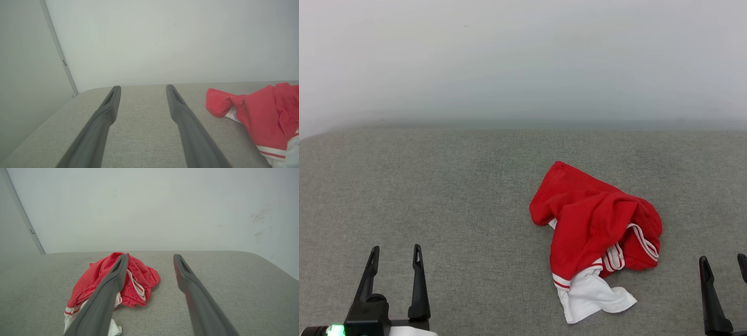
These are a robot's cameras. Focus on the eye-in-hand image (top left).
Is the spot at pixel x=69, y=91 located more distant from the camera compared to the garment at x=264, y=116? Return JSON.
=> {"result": true}
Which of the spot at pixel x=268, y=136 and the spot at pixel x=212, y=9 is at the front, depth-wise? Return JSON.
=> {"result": "spot at pixel x=268, y=136"}
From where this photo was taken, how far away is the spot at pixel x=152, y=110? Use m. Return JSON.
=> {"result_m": 0.345}
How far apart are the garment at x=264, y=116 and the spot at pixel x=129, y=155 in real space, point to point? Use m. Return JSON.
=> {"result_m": 0.271}
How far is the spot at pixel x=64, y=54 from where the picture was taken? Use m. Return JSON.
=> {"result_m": 0.685}
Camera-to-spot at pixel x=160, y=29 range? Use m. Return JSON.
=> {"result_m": 0.583}
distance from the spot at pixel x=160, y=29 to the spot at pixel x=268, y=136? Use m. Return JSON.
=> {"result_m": 0.561}
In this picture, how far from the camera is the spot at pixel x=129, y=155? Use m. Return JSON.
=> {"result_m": 0.229}
